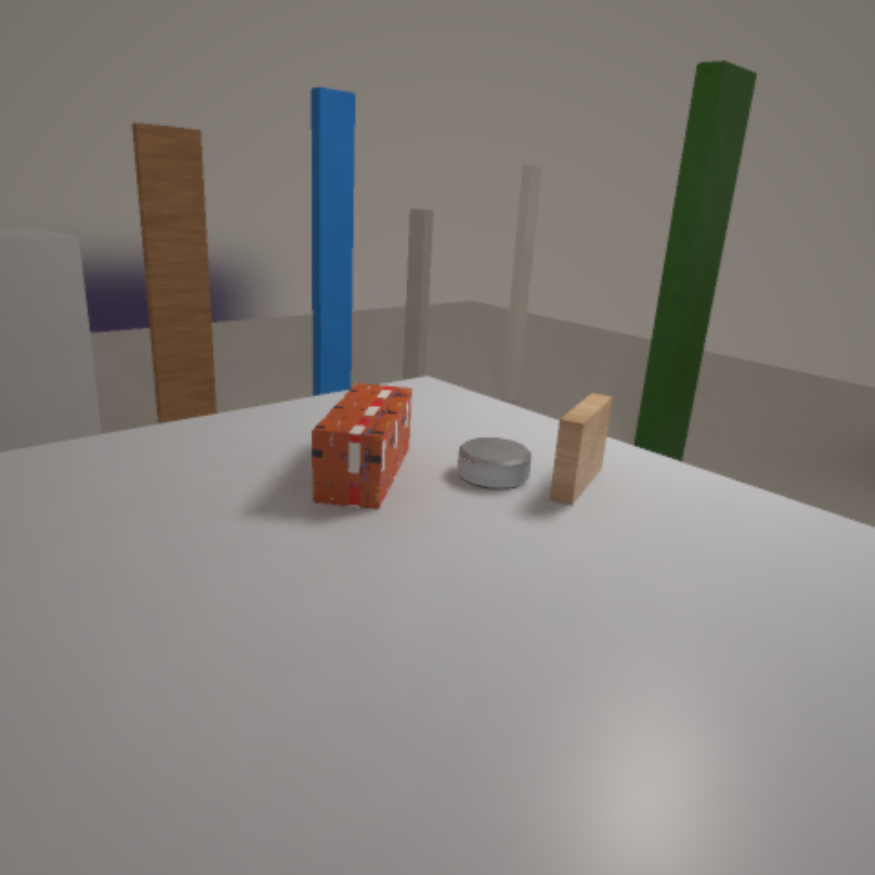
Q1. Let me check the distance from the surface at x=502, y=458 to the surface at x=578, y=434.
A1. 9.5 cm

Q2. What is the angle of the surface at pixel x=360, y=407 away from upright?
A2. 90°

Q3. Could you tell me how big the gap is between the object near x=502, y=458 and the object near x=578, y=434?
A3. 3.6 cm

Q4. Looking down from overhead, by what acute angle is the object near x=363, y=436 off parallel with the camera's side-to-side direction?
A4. 83°

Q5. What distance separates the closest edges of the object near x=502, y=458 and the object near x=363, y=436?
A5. 6.8 cm

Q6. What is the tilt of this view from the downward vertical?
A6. 70°

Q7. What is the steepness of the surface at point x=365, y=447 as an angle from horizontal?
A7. 90°

